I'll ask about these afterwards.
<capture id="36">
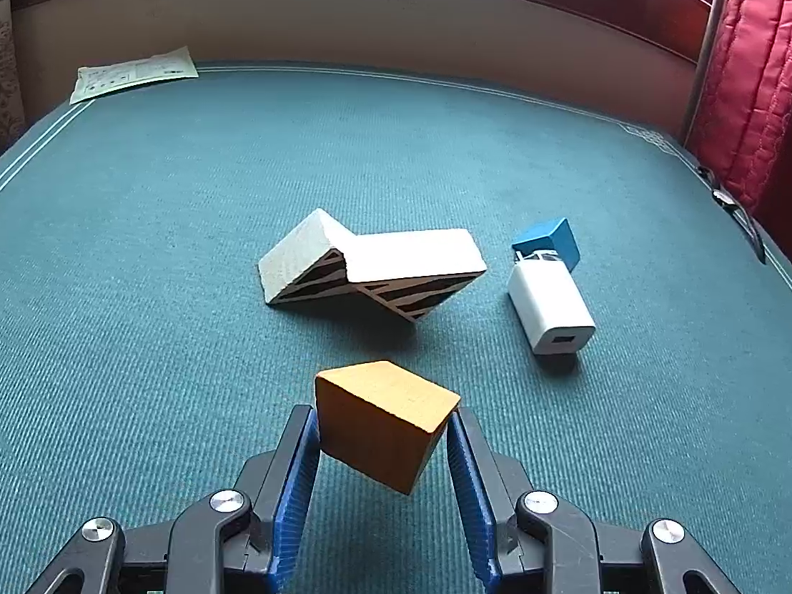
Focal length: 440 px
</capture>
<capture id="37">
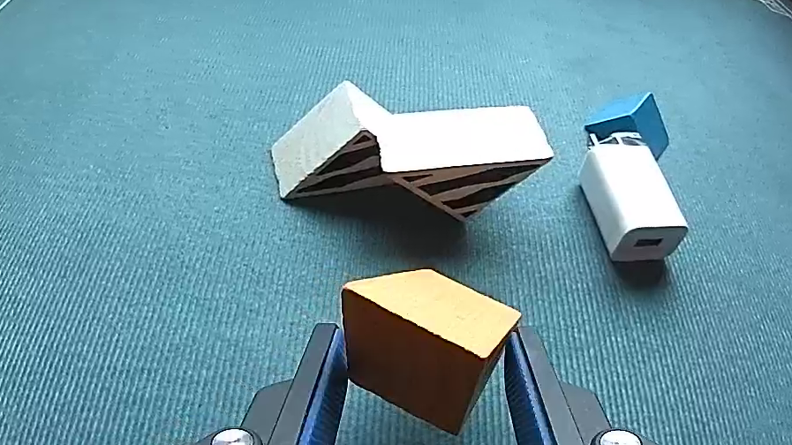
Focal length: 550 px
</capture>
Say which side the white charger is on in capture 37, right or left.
Right.
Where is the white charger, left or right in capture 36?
Right.
